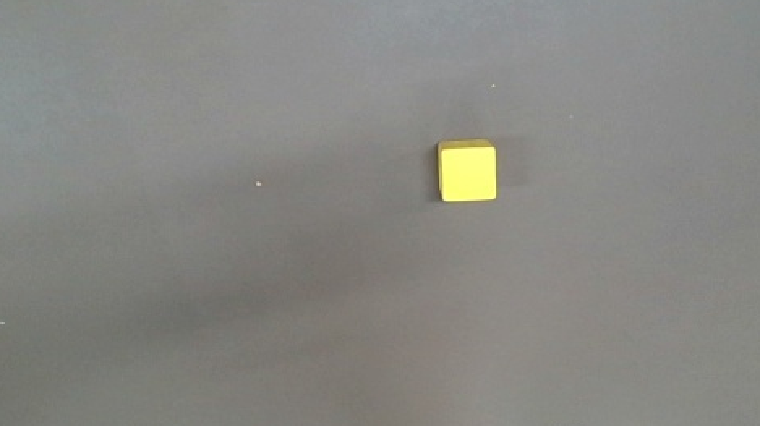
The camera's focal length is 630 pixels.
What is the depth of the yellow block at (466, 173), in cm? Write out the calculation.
True size ≈ 5.6 cm
Opposite edges: (465, 140), (468, 199)
Apparent size = sqrt((468 - 465)^2 + (199 - 140)^2) = 59 px
Distance = focal length * true size / apparent size = 630 * 5.6 / 59 = 59.8 cm
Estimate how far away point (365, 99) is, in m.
0.601
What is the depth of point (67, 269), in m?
0.641
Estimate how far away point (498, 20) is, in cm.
58.4
